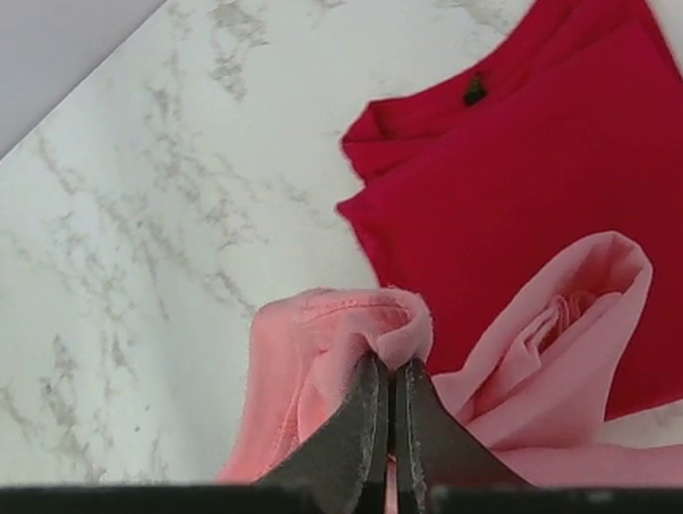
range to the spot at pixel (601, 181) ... 33.8 centimetres
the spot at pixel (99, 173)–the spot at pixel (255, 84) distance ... 20.3 centimetres
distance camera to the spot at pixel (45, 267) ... 66.0 centimetres
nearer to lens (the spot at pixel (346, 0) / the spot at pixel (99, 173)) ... The spot at pixel (346, 0)
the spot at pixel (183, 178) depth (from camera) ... 55.7 centimetres
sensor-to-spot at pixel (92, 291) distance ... 61.5 centimetres
